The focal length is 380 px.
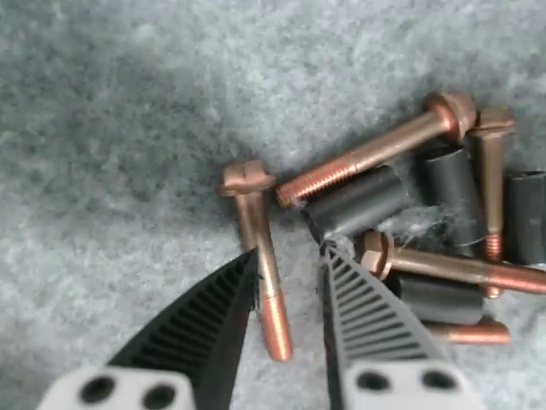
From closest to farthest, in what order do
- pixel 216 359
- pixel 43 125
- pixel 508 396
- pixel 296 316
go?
1. pixel 216 359
2. pixel 43 125
3. pixel 296 316
4. pixel 508 396

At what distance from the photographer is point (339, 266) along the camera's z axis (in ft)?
0.371

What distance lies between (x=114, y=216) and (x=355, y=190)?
0.083 metres

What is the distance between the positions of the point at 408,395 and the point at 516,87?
0.137m

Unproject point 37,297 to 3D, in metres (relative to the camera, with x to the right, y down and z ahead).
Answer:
(-0.079, 0.031, 0.130)

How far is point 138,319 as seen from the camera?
0.136 meters

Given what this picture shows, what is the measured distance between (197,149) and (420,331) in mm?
90

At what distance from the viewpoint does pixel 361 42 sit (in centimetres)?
14.0

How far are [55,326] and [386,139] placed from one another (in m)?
0.132

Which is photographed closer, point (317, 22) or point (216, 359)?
point (216, 359)

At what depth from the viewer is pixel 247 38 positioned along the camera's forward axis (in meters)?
0.133

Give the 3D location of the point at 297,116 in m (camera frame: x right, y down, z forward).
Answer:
(0.009, -0.033, 0.139)

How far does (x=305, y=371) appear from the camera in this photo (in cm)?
14.9

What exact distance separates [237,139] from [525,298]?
137mm

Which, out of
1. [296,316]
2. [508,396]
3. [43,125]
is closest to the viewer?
[43,125]

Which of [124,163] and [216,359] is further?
[124,163]

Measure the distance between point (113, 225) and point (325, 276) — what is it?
74 mm

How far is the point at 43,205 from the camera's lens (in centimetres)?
12.8

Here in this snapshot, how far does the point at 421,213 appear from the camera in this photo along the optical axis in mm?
139

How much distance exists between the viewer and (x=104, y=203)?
5.14 inches

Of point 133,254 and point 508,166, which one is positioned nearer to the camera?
point 133,254

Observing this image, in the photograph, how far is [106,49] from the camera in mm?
126

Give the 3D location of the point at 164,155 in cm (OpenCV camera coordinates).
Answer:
(-3.7, -1.7, 13.2)
